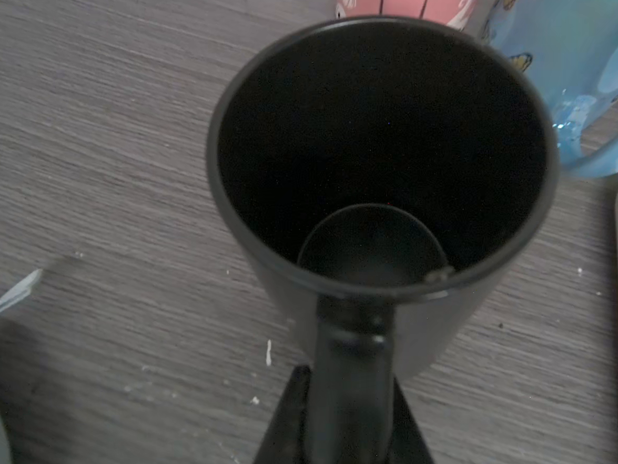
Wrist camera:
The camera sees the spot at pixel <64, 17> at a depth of 0.23 metres.
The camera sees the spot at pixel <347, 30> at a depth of 0.10 metres.
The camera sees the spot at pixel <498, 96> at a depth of 0.09 metres.
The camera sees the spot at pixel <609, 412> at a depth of 0.16 metres.
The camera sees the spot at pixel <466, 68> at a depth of 0.09 metres.
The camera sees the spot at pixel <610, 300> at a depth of 0.17 metres.
